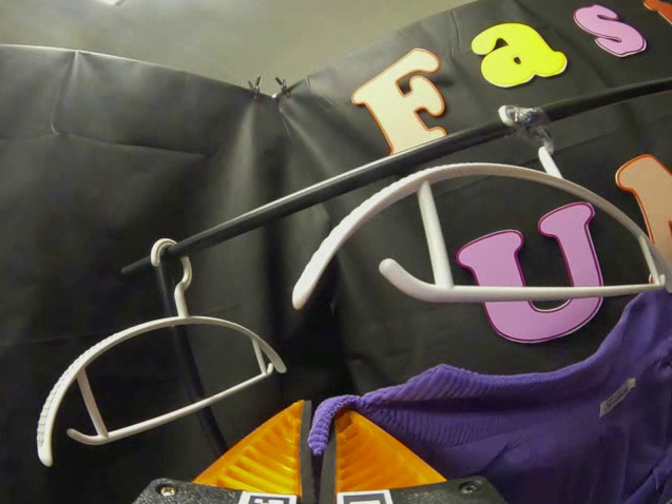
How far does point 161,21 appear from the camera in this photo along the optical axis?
1.11 m

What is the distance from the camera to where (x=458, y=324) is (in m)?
0.66

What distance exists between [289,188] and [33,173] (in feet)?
2.06

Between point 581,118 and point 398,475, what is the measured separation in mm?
754

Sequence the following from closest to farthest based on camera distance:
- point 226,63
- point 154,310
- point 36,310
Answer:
point 36,310
point 154,310
point 226,63

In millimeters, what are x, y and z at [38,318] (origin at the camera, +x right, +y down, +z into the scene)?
(-415, 113, 329)

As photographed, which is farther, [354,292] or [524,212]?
[354,292]

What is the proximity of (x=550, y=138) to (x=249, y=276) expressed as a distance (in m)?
0.57

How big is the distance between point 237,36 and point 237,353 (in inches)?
63.48

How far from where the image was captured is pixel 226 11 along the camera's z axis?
115.3 cm

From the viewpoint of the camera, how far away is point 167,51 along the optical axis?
4.142ft

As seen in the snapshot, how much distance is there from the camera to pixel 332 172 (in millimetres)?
880

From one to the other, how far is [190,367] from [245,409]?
291 mm

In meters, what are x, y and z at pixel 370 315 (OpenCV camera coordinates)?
(0.084, 0.173, 0.787)

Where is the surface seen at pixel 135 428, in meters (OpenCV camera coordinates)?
(-0.140, 0.146, 0.179)

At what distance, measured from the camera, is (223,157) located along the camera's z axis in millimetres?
731

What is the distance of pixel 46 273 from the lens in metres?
0.36

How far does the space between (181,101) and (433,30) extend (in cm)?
69.4

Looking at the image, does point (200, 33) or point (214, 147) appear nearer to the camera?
point (214, 147)

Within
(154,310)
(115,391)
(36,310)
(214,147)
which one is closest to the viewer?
(36,310)

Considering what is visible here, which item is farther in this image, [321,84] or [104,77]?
[321,84]

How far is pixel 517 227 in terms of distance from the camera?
24.33 inches

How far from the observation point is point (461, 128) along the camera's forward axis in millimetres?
677
